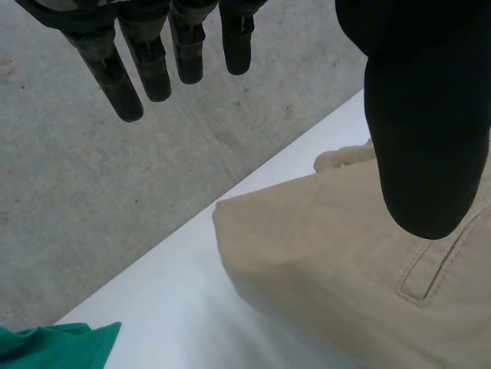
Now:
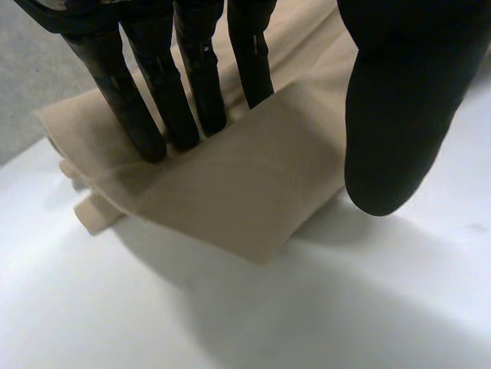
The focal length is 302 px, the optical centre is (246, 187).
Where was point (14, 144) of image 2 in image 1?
[169, 225]
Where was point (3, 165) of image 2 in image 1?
[161, 242]
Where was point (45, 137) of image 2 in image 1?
[191, 221]
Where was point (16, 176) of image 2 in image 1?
[181, 253]
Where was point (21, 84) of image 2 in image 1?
[180, 181]
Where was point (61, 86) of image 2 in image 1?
[205, 181]
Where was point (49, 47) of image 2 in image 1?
[200, 153]
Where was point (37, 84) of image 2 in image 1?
[189, 181]
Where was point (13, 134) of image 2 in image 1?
[169, 218]
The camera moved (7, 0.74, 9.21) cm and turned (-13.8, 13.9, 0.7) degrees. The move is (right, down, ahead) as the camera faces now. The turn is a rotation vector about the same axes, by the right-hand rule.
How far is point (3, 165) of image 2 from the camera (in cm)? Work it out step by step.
In image 1: (161, 242)
Lens distortion: small
Without the rotation = (161, 242) rotated by (13.8, -13.9, -0.7) degrees = (77, 172)
Disparity in x = 77 − 3 = 74 px
Pixels from centre = 77 − 246 = -169 px
Depth = (focal length × move right − pixels from centre × move ahead) ÷ disparity = (302 × 7 − (-169) × 9.21) ÷ 74 = (2114 − (-1556.49)) ÷ 74 = 3670.49 ÷ 74 = 49.6 cm
